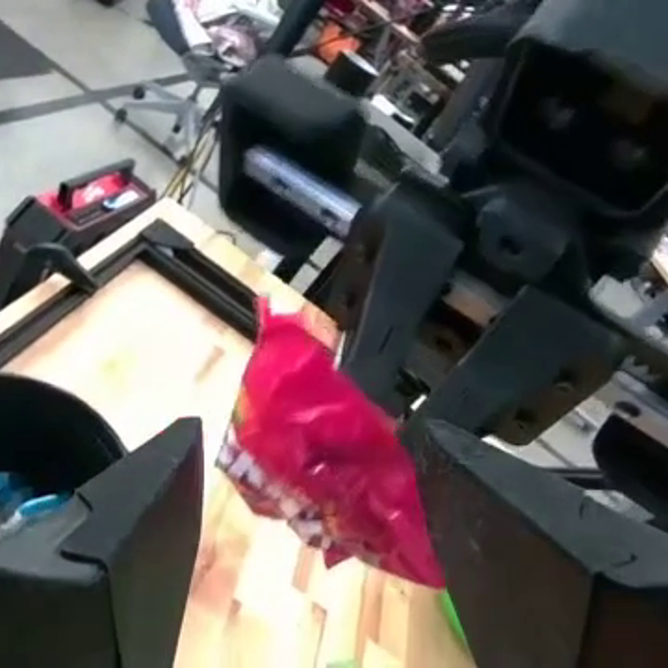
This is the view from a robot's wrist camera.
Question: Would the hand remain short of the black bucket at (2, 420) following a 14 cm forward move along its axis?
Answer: Yes.

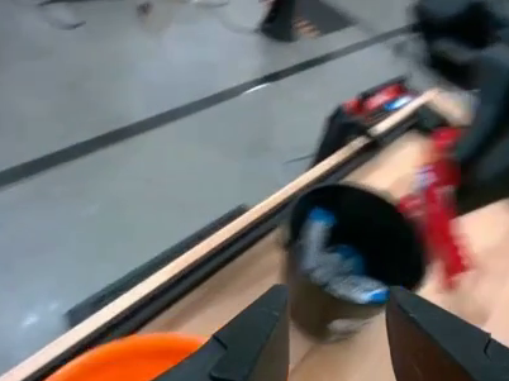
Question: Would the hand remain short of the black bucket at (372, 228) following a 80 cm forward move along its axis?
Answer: No.

